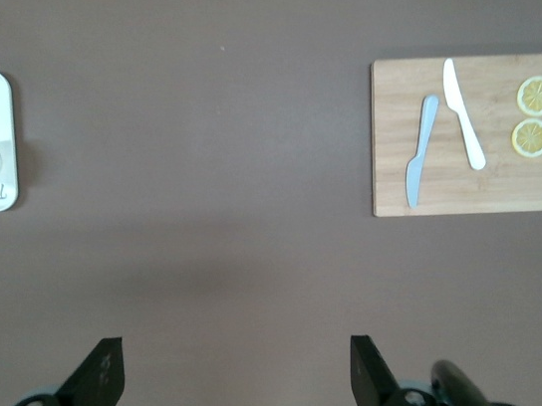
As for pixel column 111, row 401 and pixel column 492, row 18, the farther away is pixel column 492, row 18.
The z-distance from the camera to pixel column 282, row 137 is 610 millimeters.
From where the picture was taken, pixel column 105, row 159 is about 605 millimeters away.
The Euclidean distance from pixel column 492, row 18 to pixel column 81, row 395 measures 721 millimeters.
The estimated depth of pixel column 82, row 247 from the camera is 616 millimeters.
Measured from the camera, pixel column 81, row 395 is 113 millimeters away.
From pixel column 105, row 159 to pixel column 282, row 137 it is 284 millimeters.
